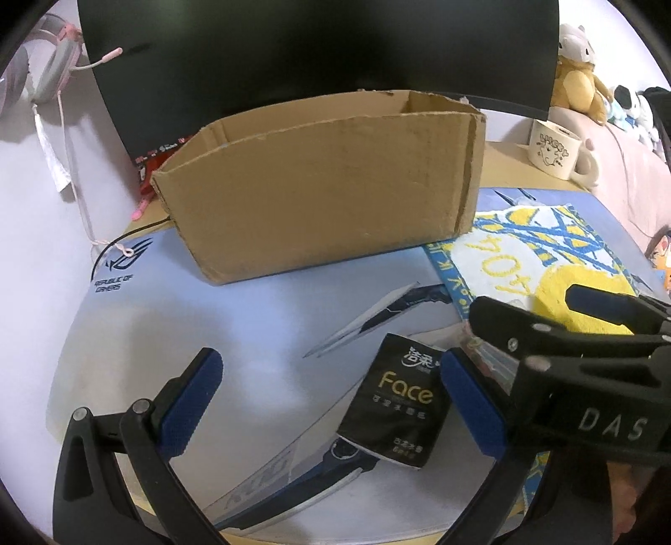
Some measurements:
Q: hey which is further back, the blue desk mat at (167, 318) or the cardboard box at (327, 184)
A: The blue desk mat
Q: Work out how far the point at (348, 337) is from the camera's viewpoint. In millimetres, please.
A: 160 millimetres
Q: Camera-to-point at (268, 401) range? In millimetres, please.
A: 137 millimetres
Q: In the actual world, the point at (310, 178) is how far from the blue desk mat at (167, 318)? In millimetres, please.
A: 164 millimetres
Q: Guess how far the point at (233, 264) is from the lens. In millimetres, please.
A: 182 millimetres
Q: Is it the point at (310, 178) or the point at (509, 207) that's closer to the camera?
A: The point at (310, 178)
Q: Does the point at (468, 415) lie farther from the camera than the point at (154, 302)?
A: Nope
